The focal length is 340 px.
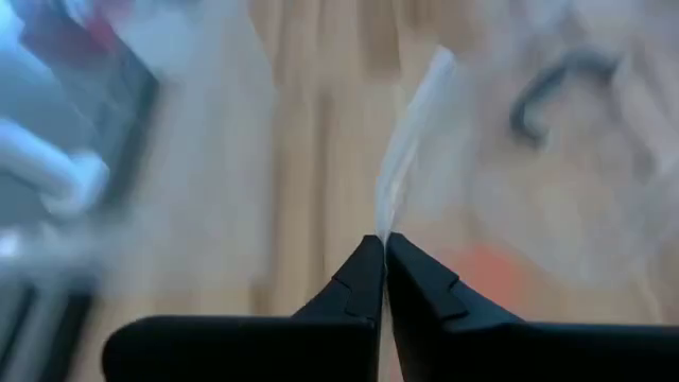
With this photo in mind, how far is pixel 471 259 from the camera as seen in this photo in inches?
9.38

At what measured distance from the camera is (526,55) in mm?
294

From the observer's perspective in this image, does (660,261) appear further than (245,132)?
No

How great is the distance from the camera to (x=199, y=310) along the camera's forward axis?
0.25 m

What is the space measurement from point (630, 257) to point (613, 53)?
169 mm

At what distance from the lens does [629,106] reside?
0.857 feet

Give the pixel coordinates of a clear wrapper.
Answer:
(408,138)

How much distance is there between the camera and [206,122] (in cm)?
33.0

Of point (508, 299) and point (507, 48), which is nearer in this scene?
point (508, 299)

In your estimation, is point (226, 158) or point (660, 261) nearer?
point (660, 261)

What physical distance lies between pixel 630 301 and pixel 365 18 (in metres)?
0.32

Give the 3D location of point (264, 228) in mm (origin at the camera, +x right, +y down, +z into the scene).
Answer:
(-62, 27, 274)

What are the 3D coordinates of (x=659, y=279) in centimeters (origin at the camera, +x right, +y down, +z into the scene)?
(20.2, 5.4, 21.6)

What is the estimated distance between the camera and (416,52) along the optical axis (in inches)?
12.50

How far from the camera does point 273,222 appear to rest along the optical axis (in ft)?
0.90

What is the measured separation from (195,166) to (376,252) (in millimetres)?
266

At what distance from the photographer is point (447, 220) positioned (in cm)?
25.2

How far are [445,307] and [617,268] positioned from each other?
0.751 feet
